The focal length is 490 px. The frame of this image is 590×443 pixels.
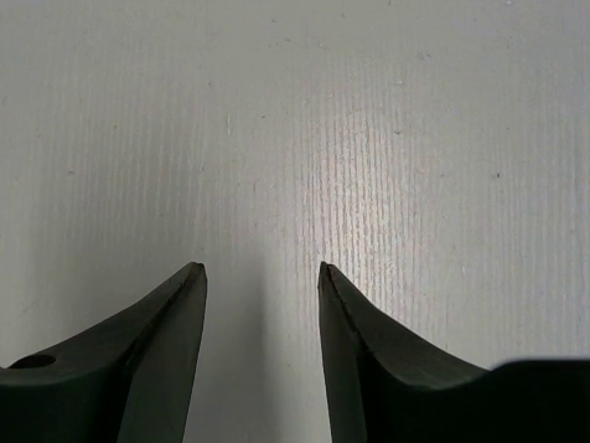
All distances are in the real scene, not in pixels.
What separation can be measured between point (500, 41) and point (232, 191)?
0.509ft

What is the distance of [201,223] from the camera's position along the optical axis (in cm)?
22.8

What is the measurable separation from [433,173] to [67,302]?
7.25 inches

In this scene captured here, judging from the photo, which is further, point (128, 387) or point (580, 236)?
point (580, 236)

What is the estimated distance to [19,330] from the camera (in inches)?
8.60

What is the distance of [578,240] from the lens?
0.242 meters

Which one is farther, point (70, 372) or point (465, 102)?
point (465, 102)

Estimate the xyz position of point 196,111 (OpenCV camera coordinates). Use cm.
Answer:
(-4.8, -5.3, 23.3)

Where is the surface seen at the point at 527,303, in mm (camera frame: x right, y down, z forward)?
(113, 40, 237)

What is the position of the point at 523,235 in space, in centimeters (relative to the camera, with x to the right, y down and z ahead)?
(11.2, 0.7, 24.0)

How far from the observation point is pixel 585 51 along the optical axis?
25.0 centimetres

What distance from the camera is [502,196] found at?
0.789ft

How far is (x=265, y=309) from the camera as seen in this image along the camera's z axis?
0.747 ft

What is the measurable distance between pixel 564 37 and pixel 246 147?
17.2cm

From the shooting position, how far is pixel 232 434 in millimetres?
222

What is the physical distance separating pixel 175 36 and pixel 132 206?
8.6cm

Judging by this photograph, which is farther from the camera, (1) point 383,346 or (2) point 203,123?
(2) point 203,123

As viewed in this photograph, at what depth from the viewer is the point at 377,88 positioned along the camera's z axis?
240mm

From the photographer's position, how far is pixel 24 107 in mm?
227

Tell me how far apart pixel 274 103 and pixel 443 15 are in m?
0.097

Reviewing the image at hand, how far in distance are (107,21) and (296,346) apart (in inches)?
7.14
